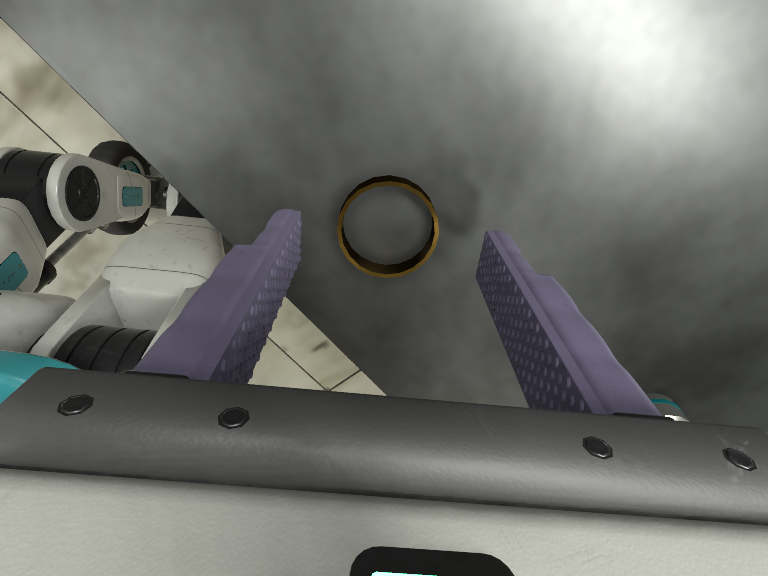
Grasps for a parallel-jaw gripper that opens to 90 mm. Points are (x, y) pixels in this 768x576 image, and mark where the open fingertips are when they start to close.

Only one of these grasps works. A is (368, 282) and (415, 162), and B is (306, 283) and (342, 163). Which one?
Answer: A

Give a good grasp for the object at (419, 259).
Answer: [[316, 227], [458, 223]]

